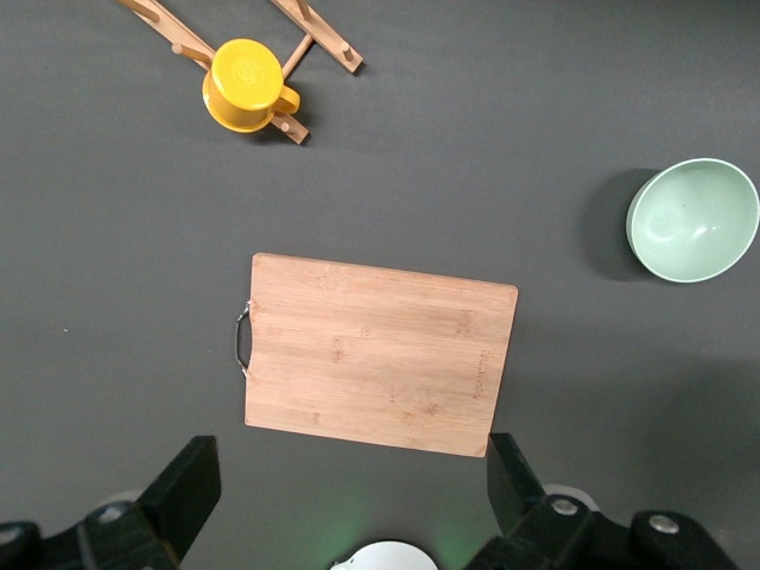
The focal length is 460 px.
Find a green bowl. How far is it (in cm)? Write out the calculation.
Pixel: (695, 220)
Opposite edges: (662, 171), (727, 269)
Span in pixels = √((727 − 662)² + (269 − 171)²) = 118 px
True span ≈ 12.9 cm
Depth = focal length × true span / span in pixels = 460 × 12.9 / 118 = 50.3 cm
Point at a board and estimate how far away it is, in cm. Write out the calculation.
Pixel: (377, 354)
Opposite edges: (252, 339), (502, 372)
Span in pixels = √((502 − 252)² + (372 − 339)²) = 252 px
True span ≈ 32.3 cm
Depth = focal length × true span / span in pixels = 460 × 32.3 / 252 = 59.0 cm
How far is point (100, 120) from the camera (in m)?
0.552
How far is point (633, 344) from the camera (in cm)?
58.1
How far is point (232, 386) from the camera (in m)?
0.624
